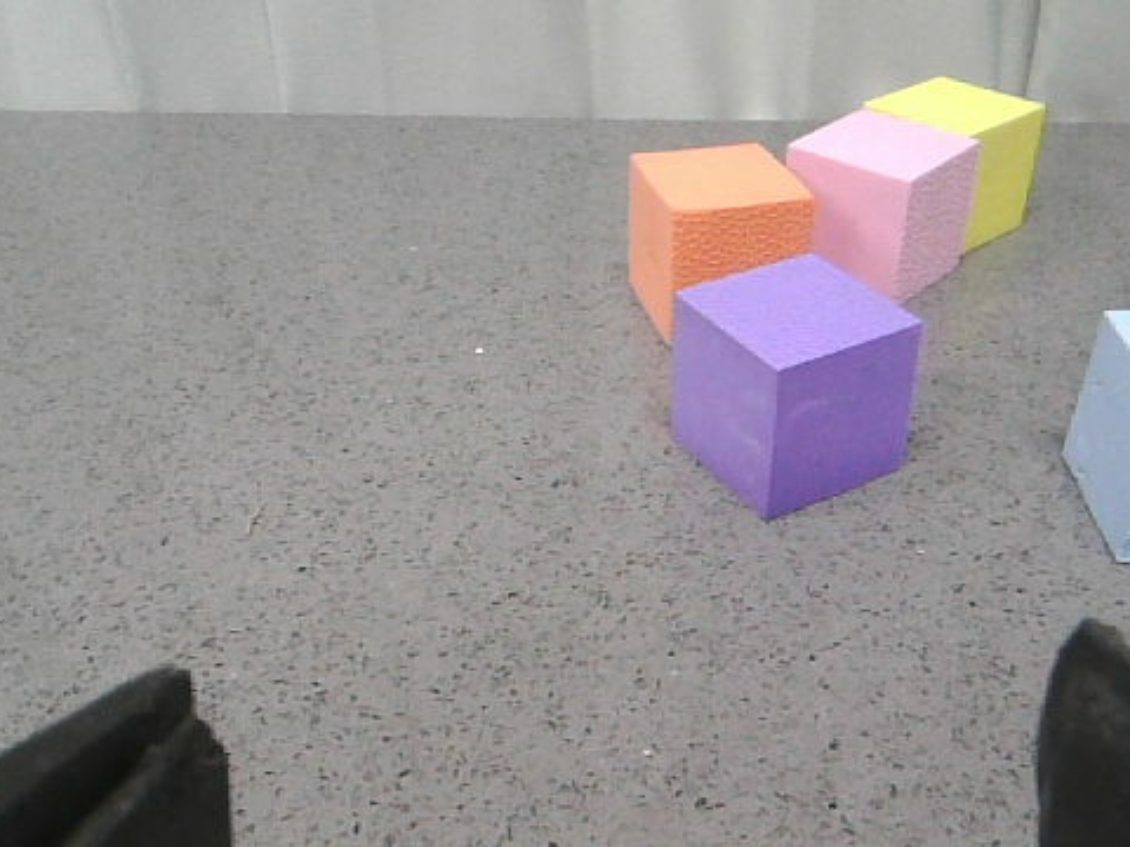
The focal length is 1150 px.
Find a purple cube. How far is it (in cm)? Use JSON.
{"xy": [796, 358], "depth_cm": 35.5}
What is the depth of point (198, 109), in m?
0.694
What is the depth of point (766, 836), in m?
0.286
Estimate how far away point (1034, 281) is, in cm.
53.3
